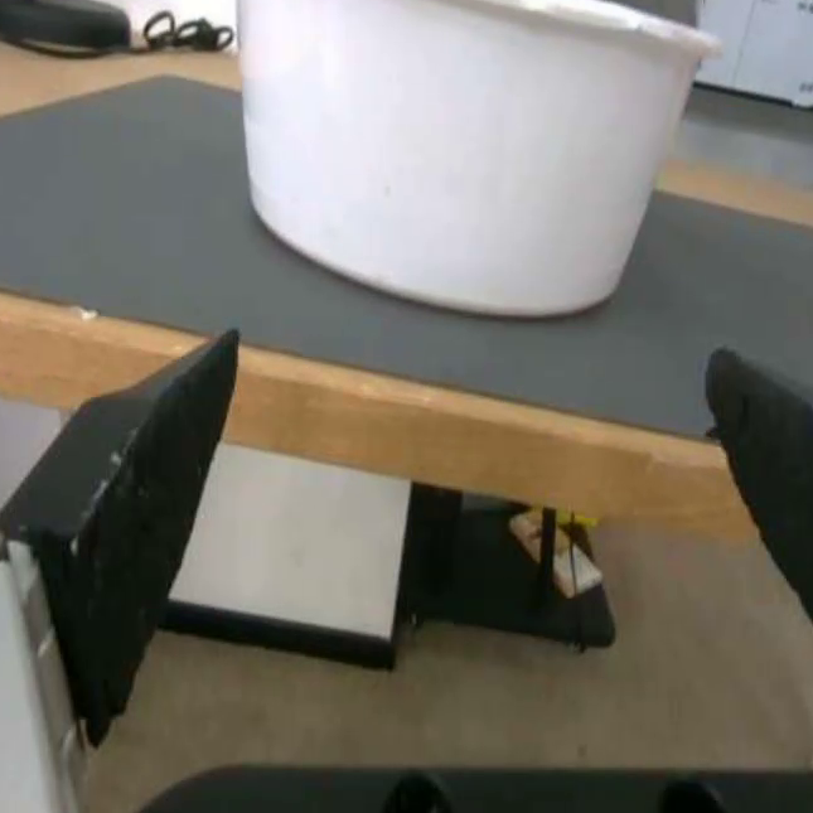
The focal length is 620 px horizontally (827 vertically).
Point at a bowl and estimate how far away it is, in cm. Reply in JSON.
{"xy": [460, 140], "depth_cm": 22.2}
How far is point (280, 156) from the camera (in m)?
0.251
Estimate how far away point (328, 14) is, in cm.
21.3
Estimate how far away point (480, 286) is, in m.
0.251
